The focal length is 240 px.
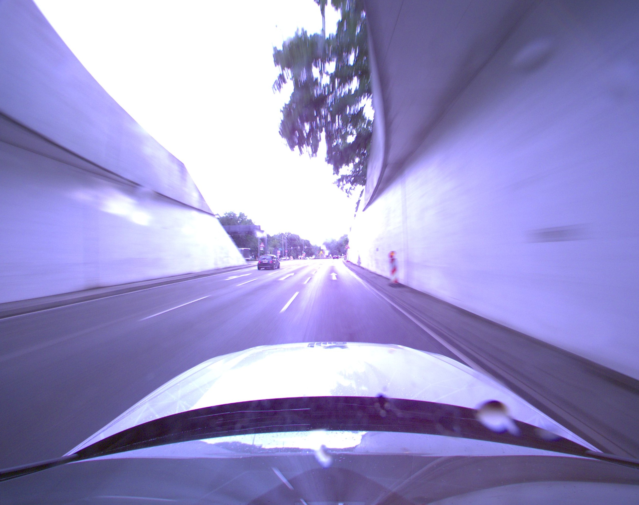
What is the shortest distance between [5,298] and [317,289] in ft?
30.9

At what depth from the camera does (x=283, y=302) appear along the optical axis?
7.25 m

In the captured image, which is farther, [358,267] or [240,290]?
[358,267]

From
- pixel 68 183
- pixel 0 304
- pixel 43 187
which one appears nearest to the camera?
pixel 0 304

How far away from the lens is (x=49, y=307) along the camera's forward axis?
6509 millimetres

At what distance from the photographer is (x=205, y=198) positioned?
63.4 feet

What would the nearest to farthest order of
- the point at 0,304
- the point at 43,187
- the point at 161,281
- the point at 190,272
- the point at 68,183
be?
the point at 0,304 → the point at 43,187 → the point at 68,183 → the point at 161,281 → the point at 190,272

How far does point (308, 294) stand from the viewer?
882 centimetres

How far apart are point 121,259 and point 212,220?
9999 mm

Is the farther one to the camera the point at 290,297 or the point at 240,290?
the point at 240,290

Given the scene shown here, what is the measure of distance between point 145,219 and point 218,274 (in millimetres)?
5543

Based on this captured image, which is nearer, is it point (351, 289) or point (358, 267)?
point (351, 289)

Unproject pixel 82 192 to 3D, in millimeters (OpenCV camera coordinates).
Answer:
(-9621, -2295, 9515)

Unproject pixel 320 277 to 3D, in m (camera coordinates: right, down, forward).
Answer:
(-0.24, 1.60, 14.97)

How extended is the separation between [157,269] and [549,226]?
16.6m

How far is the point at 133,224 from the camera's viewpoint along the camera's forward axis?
12.2 metres

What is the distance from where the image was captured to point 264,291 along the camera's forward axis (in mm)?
9403

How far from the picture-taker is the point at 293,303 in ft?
23.4

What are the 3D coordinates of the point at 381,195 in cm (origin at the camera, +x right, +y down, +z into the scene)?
(345, -323, 1418)

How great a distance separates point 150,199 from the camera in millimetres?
13349

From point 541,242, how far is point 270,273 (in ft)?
51.5

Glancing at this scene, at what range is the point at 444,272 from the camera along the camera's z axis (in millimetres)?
6658

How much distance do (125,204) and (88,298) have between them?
18.8 ft
